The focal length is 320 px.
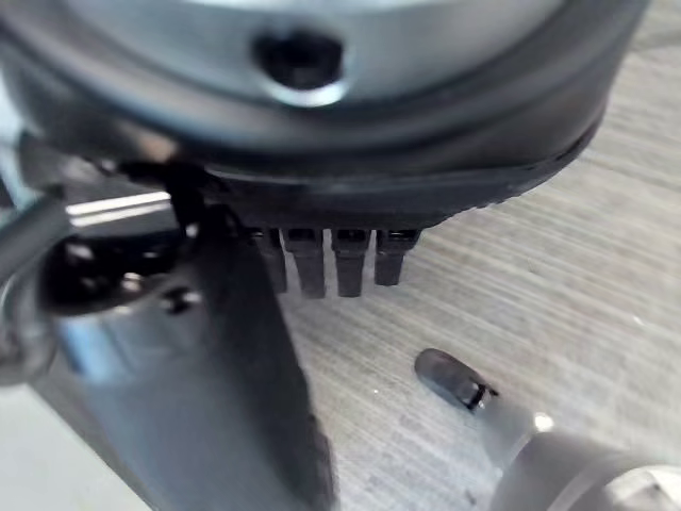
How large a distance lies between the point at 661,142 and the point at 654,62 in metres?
0.157

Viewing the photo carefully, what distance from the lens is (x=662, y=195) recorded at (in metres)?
0.526

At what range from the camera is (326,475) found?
76 mm

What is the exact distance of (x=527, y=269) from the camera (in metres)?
0.568

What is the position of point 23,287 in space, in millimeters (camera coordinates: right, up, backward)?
(-86, -6, -87)

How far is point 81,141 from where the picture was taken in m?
0.047

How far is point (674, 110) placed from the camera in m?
0.542

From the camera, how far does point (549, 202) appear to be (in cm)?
57.8

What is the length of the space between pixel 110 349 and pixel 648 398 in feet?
2.266

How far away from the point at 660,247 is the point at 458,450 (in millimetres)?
468

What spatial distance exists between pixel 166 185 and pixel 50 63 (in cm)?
1.9

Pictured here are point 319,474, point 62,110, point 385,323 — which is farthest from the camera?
point 385,323

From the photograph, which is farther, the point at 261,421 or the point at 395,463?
the point at 395,463

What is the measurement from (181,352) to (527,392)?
62.2 centimetres

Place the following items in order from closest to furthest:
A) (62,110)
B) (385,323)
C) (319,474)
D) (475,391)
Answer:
(62,110)
(319,474)
(475,391)
(385,323)

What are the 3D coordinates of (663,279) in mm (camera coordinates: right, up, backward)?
(511, -21, -503)

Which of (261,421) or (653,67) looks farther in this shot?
(653,67)

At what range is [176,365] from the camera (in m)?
0.047

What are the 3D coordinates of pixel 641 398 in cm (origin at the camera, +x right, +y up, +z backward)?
(45.9, -20.2, -48.5)

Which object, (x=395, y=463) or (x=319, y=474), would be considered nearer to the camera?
(x=319, y=474)

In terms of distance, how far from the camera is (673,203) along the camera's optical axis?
0.519 metres

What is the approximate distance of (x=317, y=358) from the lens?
0.668 meters
